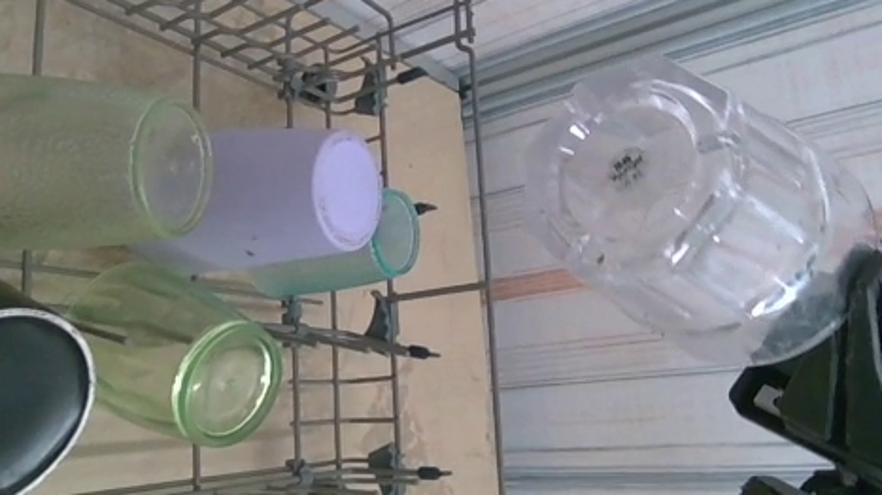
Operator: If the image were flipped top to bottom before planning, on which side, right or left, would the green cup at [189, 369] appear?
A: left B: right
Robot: A
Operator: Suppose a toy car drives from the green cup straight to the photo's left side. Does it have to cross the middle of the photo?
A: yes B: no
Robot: B
